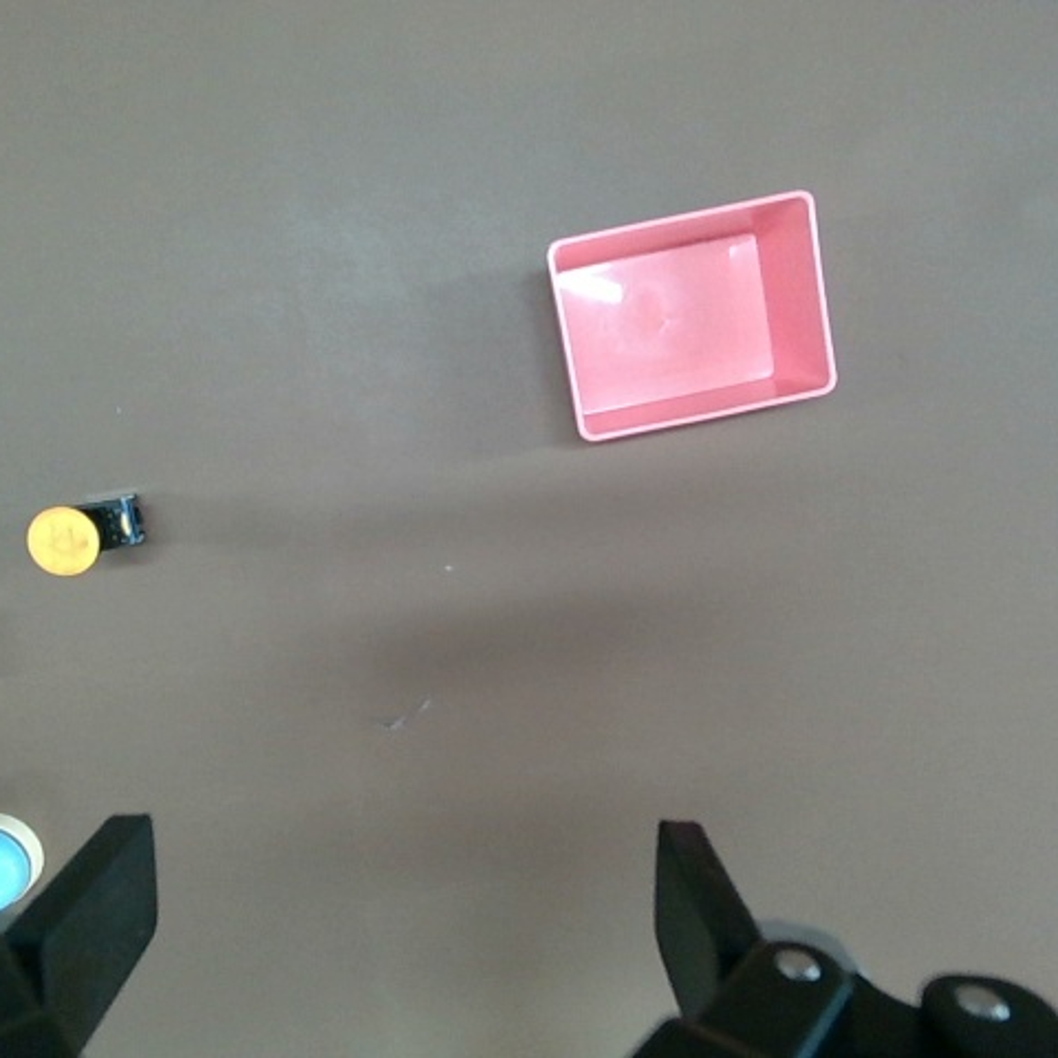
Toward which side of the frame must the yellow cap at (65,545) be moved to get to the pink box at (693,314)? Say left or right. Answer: Right.
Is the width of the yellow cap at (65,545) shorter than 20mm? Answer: Nope.
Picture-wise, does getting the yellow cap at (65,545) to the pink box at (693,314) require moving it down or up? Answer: Up.
